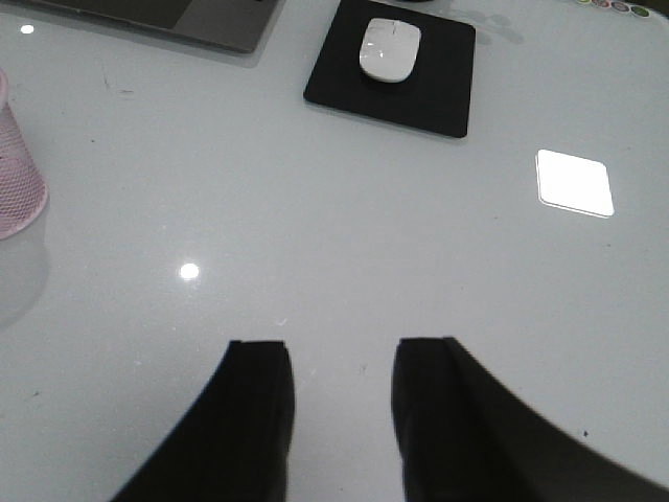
The surface at 247,71 and the surface at 19,405 are 35 centimeters apart.
The difference in camera distance, the surface at 55,30 minus the surface at 72,210, is 12 centimeters.
The distance from the camera to the surface at 102,415 is 31 centimeters.
The distance separating the surface at 116,441 and the surface at 72,210 is roughly 18 centimeters.
In camera coordinates, the surface at 19,405 has a depth of 30 centimeters.
Between the surface at 411,288 and the surface at 247,71, the one lying at greater depth is the surface at 247,71.
As far as I can tell, the surface at 116,441 is 30 centimeters from the camera.
